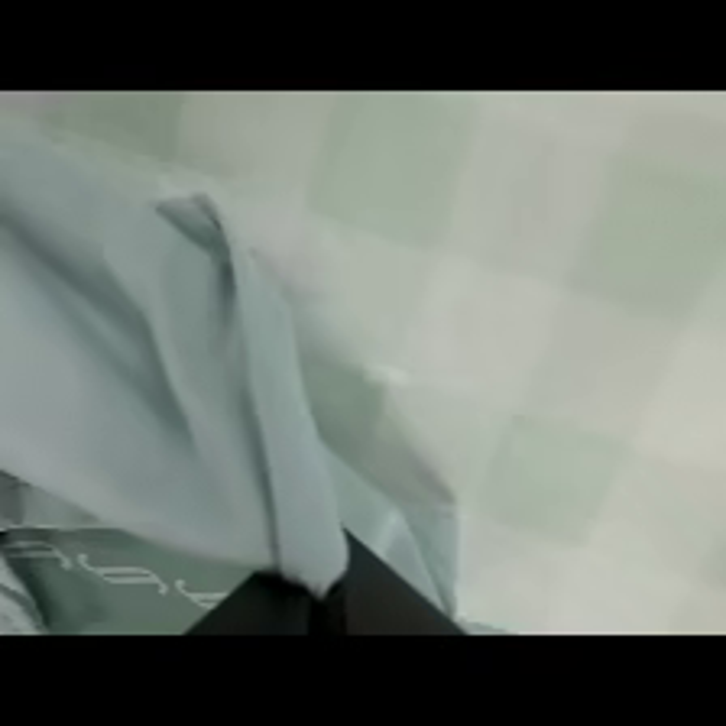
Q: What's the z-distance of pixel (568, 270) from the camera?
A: 223 mm.
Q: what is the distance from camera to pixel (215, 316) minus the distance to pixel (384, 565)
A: 58 mm.
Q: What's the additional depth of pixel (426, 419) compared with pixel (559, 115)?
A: 35 mm.
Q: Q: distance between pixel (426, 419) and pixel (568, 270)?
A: 63 mm.
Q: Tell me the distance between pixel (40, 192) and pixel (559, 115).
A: 148 mm.
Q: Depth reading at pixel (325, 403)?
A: 242 mm.
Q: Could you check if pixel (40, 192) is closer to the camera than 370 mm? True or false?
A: True.
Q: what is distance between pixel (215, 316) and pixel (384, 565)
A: 97 mm.
